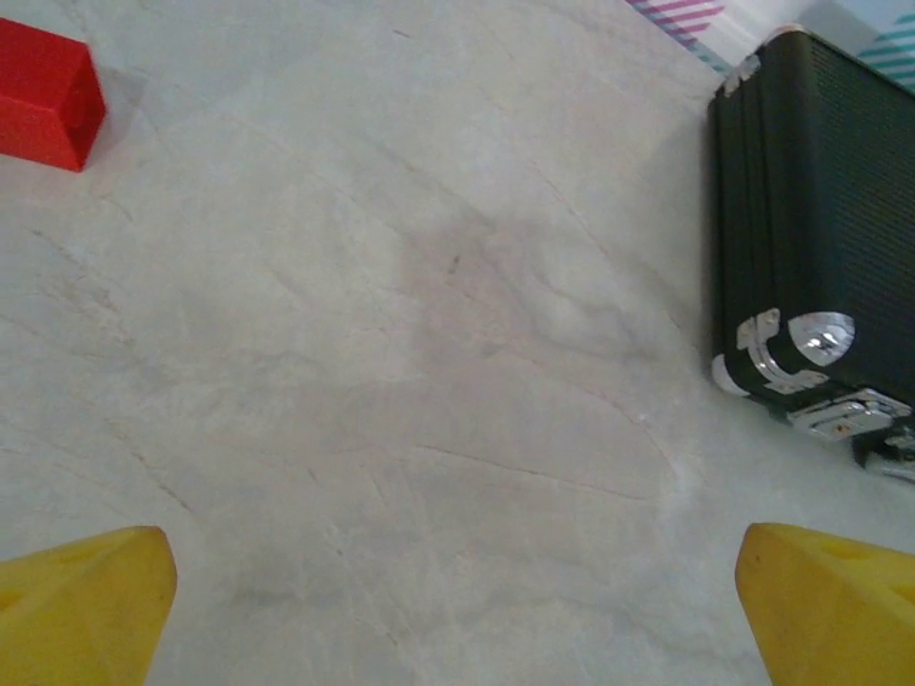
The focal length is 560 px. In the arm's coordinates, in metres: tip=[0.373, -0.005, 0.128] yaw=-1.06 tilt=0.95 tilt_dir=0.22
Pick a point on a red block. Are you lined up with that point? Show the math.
Red block: pixel (42, 93)
Spot straight below the gripper: (330, 584)
Offset right in the image ≈ -0.112 m
Offset up in the image ≈ 0.144 m
Image right, in the arm's axes = (cos(yaw), sin(yaw)) = (cos(-1.06), sin(-1.06)) = (0.489, -0.872)
Image up, in the arm's axes = (-sin(yaw), cos(yaw)) = (0.872, 0.489)
Move = offset right × image right + offset up × image up = -0.112 × (0.489, -0.872) + 0.144 × (0.872, 0.489) = (0.071, 0.168) m
Target = tip + move = (0.373, -0.005) + (0.071, 0.168) = (0.444, 0.163) m
Distance to move = √(0.071² + 0.168²) = 0.182 m
Lined up (within 0.02 m)? 0.182 ≥ 0.02, so no
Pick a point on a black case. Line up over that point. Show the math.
Black case: pixel (821, 229)
Spot straight below the gripper: (330, 584)
Offset right in the image ≈ 0.177 m
Offset up in the image ≈ 0.132 m
Image right, in the arm's axes = (cos(yaw), sin(yaw)) = (cos(-1.06), sin(-1.06)) = (0.489, -0.872)
Image up, in the arm's axes = (-sin(yaw), cos(yaw)) = (0.872, 0.489)
Move = offset right × image right + offset up × image up = 0.177 × (0.489, -0.872) + 0.132 × (0.872, 0.489) = (0.202, -0.090) m
Target = tip + move = (0.373, -0.005) + (0.202, -0.090) = (0.575, -0.095) m
Distance to move = √(0.202² + (-0.090)²) = 0.221 m
Already lined up (within 0.02 m)? 0.221 ≥ 0.02, so no
